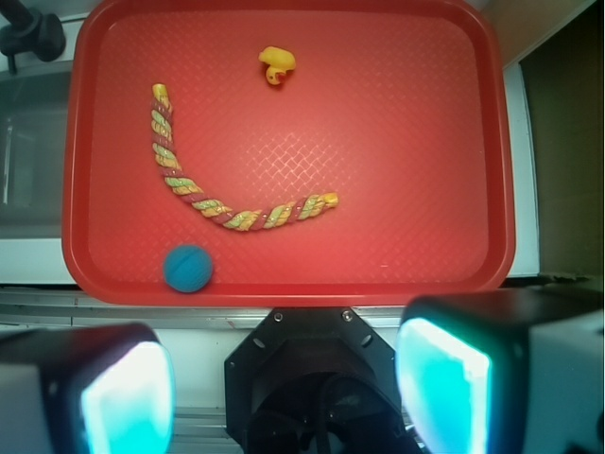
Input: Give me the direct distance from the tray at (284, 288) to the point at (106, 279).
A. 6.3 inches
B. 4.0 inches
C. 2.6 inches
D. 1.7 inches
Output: A
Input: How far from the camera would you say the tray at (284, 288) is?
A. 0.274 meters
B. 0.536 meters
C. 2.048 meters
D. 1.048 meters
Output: A
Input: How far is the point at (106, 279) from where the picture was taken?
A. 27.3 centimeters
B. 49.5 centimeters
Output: A
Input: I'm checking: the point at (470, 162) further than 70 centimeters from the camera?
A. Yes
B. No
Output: B
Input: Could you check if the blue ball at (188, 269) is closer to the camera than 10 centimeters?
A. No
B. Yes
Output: A
